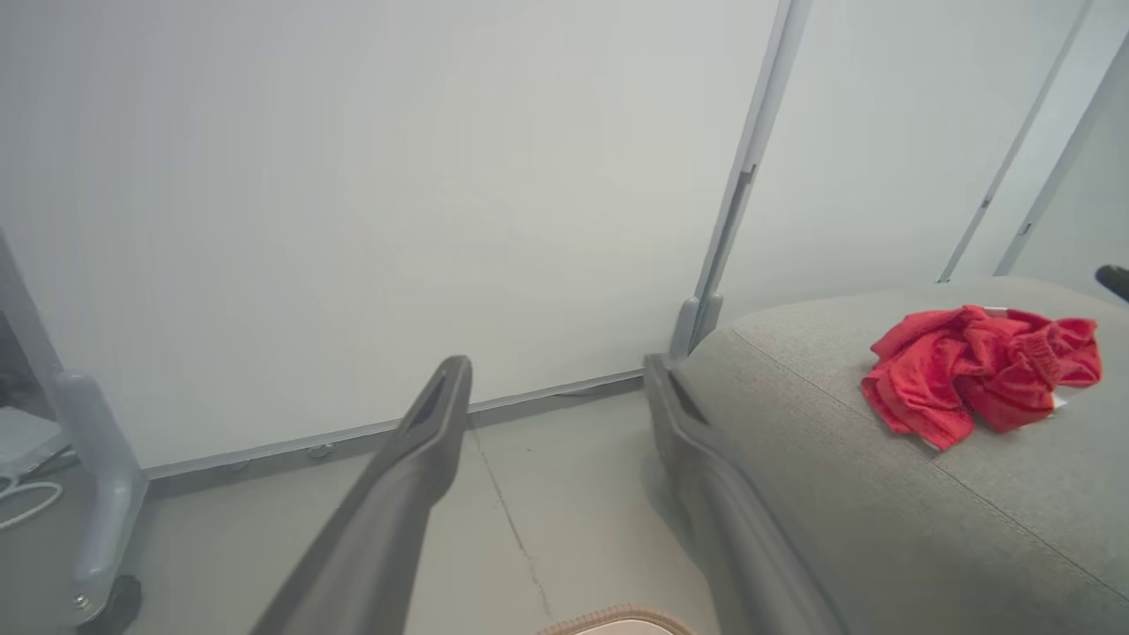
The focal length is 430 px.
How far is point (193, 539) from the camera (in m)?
0.566
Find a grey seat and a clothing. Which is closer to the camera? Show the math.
Grey seat: at (970, 536), depth ≈ 34.3 cm
Clothing: at (970, 358), depth ≈ 38.7 cm
Comparison: 34.3 < 38.7
Closer: grey seat
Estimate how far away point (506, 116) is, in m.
0.552
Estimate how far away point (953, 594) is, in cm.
34.7
